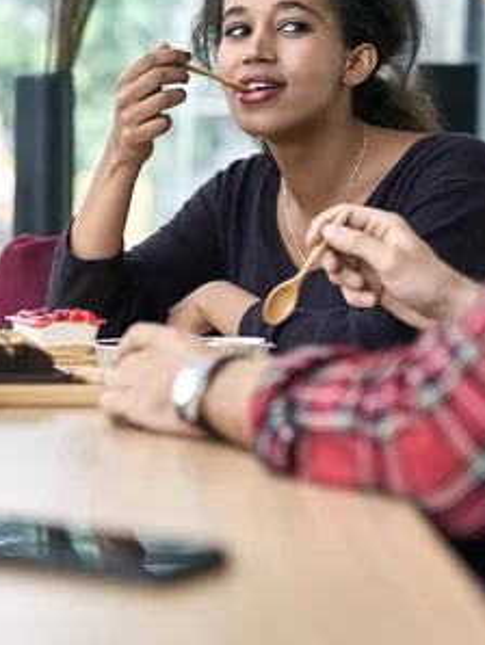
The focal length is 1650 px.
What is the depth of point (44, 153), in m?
3.65
